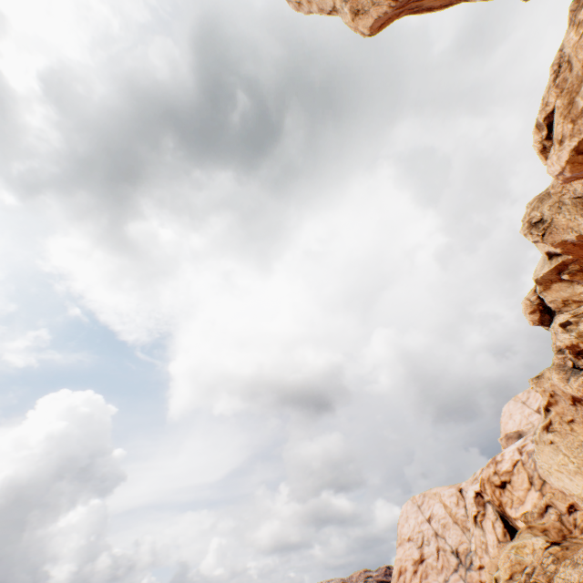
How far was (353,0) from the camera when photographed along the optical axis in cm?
1605

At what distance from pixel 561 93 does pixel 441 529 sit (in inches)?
3598

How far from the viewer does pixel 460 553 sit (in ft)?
211

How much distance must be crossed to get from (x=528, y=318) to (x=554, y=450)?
17.5 meters

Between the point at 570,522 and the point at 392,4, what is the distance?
55.0m

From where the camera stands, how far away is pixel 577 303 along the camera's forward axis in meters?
23.3

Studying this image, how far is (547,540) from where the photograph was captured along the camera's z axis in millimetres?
33750

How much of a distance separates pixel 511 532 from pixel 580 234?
57794 millimetres

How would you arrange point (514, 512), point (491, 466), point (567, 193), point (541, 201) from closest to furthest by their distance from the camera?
point (567, 193) → point (541, 201) → point (514, 512) → point (491, 466)

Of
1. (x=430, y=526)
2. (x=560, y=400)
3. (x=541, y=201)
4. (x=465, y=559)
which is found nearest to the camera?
(x=541, y=201)

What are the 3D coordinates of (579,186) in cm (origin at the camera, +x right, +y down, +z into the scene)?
(1464, -534, 1480)

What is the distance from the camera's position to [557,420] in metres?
32.1

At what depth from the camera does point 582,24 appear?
10.4 metres

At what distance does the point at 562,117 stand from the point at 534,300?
845 inches

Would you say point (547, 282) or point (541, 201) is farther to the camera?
point (547, 282)

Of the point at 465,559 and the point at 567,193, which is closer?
the point at 567,193

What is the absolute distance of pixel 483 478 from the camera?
52.2 m

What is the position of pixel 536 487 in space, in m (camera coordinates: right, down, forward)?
(37.15, 29.82, 44.28)

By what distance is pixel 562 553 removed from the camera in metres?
31.5

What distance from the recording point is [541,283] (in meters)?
24.4

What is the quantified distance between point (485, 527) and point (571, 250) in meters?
58.1

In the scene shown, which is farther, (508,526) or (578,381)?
(508,526)

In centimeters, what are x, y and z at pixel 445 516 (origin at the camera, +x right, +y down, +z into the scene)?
(3754, 5460, 7088)
